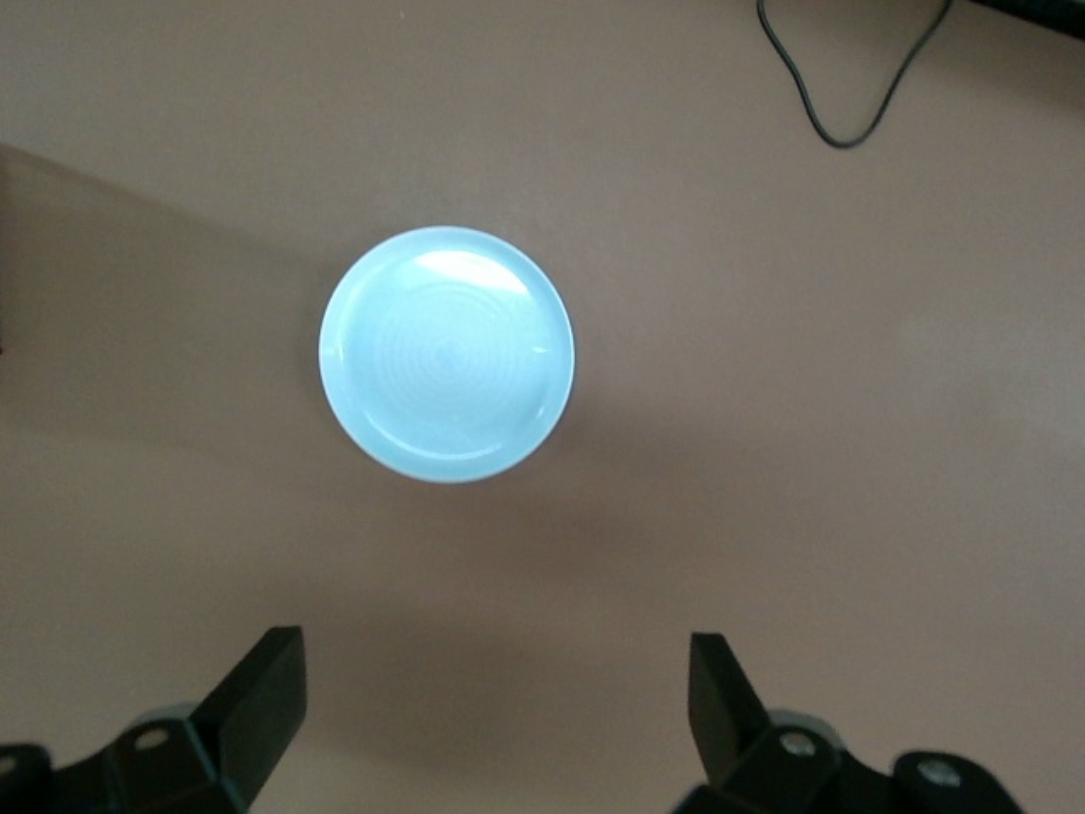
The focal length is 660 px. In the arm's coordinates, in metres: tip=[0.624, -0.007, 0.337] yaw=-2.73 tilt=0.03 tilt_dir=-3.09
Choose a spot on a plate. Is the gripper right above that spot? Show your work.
Plate: at (446, 331)
Spot straight below the gripper: (516, 432)
Error right in the picture ≈ -0.050 m
Error up in the picture ≈ 0.076 m
Picture right, in the arm's axes = (cos(yaw), sin(yaw)) = (cos(-2.73), sin(-2.73)) = (-0.916, -0.400)
Picture up, in the arm's axes = (-sin(yaw), cos(yaw)) = (0.400, -0.916)
Move = error right * picture right + error up * picture up = -0.050 * (-0.916, -0.400) + 0.076 * (0.400, -0.916) = (0.076, -0.050) m
Goal = tip + move = (0.624, -0.007) + (0.076, -0.050) = (0.700, -0.057) m
Distance to move = sqrt(0.076^2 + (-0.050)^2) = 0.091 m
Lined up (within 0.02 m)? 0.091 >= 0.02, so no
